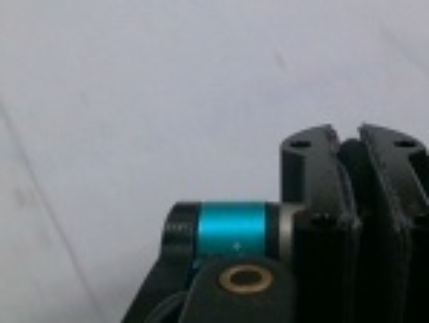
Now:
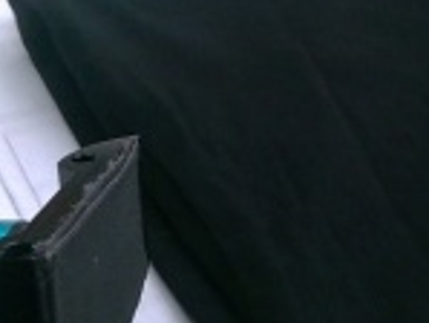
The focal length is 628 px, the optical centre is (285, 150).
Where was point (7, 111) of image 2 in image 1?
out of view
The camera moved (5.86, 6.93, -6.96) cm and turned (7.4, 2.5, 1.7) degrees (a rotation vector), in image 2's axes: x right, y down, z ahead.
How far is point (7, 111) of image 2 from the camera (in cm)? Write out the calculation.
Match in image 1: out of view, so can't triangulate
Depth by eye ~ 19.8 cm
